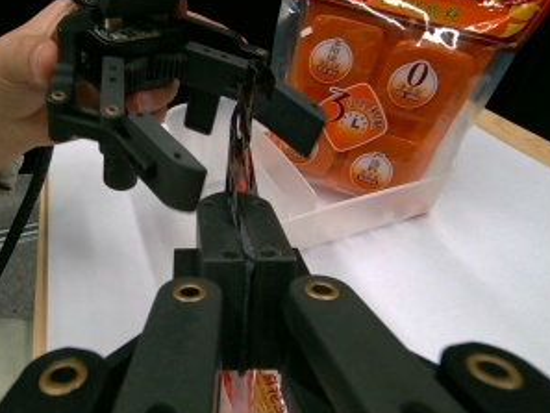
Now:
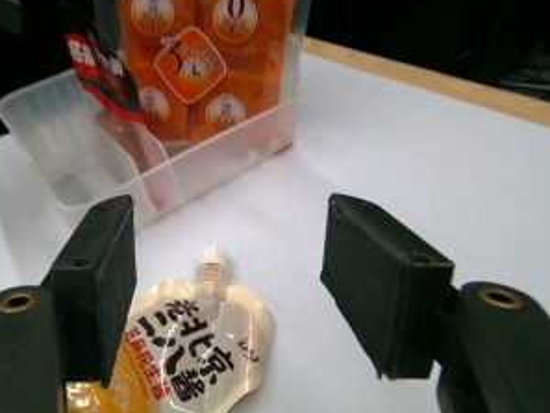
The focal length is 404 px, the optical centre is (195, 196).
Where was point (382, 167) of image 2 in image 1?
[523, 264]
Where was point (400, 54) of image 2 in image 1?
[534, 109]
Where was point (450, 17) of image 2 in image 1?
out of view
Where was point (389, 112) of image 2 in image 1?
[539, 203]
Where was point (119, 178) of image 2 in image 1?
hidden
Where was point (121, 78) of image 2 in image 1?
hidden
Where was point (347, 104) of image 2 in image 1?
[491, 182]
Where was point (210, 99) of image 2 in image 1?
[361, 152]
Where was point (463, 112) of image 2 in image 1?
out of view
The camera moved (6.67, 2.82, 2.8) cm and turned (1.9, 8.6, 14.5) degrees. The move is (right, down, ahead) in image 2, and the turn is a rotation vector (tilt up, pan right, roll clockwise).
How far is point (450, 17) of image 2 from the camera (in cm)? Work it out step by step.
Same point in image 1: out of view, so can't triangulate
Estimated depth ≈ 134.4 cm
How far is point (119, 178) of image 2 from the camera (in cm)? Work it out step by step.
Same point in image 1: hidden, so can't triangulate
Estimated depth ≈ 36.7 cm
